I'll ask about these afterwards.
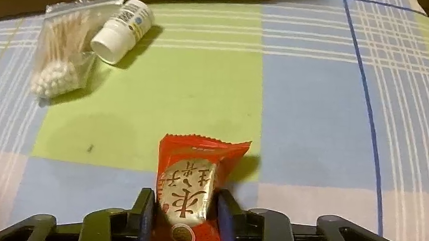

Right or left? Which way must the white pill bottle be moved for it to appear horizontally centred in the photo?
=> right
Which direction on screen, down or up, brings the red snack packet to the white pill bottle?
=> up
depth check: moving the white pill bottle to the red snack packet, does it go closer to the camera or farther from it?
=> closer
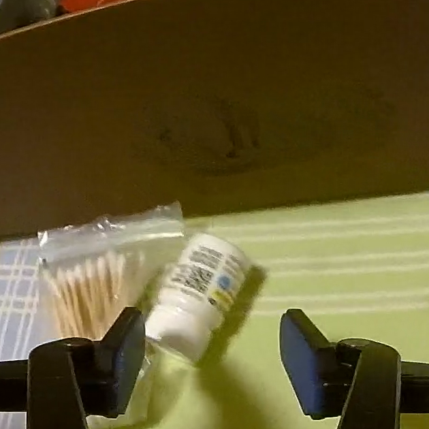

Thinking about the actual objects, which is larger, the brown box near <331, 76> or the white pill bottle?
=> the brown box
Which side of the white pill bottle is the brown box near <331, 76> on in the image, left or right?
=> right
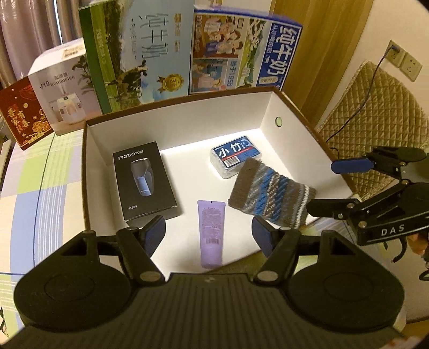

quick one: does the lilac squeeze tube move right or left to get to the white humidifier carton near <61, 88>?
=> left
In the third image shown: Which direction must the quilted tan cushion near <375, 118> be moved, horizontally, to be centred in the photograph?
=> left
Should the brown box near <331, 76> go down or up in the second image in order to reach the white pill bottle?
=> down
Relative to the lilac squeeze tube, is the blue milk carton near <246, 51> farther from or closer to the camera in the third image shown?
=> farther
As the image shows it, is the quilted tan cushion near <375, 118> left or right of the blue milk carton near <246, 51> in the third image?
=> right
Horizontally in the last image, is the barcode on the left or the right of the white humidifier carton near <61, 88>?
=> right
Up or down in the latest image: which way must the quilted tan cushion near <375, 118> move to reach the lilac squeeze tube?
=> down
